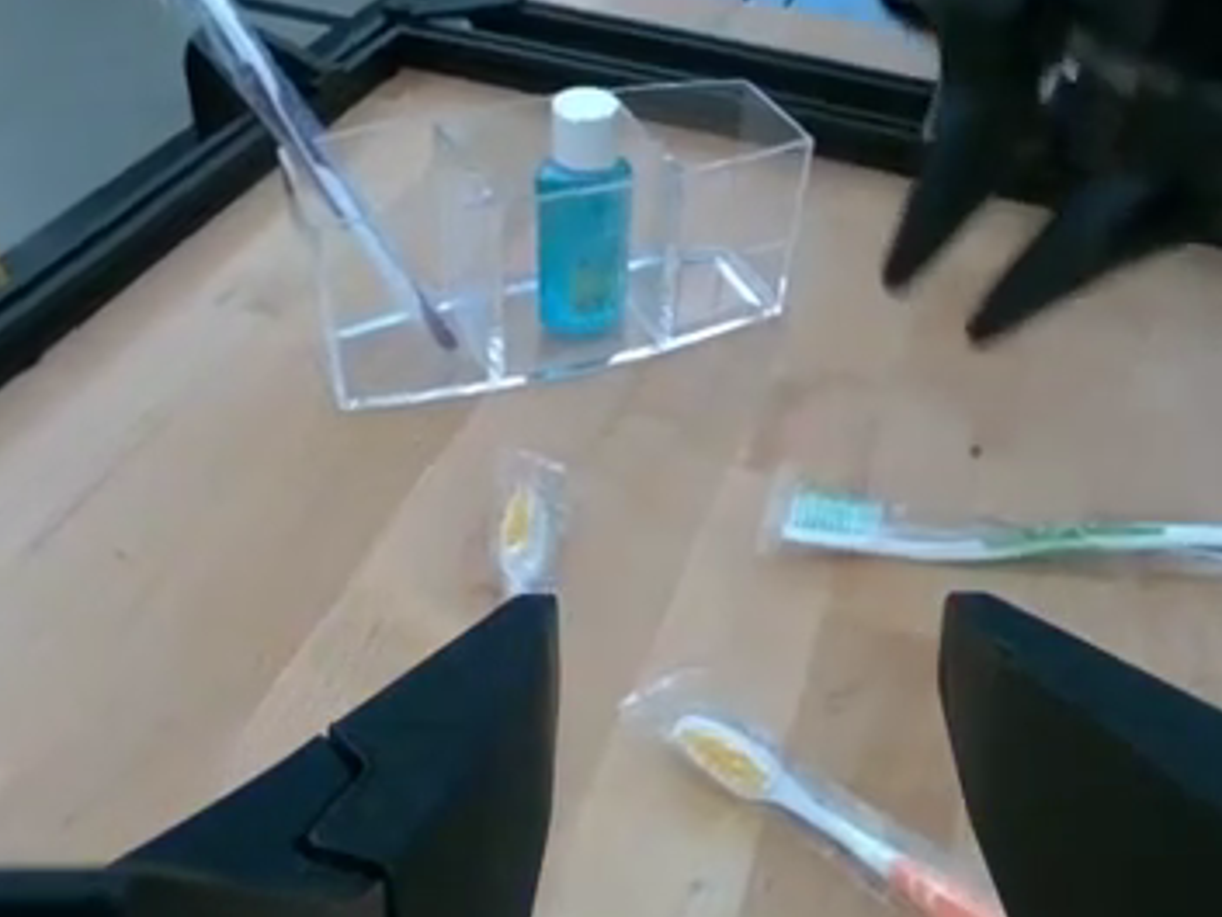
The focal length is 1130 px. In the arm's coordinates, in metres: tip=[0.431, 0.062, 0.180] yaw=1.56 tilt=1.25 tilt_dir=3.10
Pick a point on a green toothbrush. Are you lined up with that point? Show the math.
Green toothbrush: pixel (1060, 533)
Spot straight below the gripper: below the image
Offset right in the image ≈ 0.142 m
Offset up in the image ≈ 0.198 m
Image right, in the arm's axes = (cos(yaw), sin(yaw)) = (cos(1.56), sin(1.56)) = (0.011, 1.000)
Image up, in the arm's axes = (-sin(yaw), cos(yaw)) = (-1.000, 0.011)
Move = offset right * image right + offset up * image up = 0.142 * (0.011, 1.000) + 0.198 * (-1.000, 0.011) = (-0.196, 0.144) m
Target = tip + move = (0.431, 0.062) + (-0.196, 0.144) = (0.235, 0.206) m
Length of the move = sqrt((-0.196)^2 + 0.144^2) = 0.243 m
Lined up (within 0.02 m)? 0.243 >= 0.02, so no
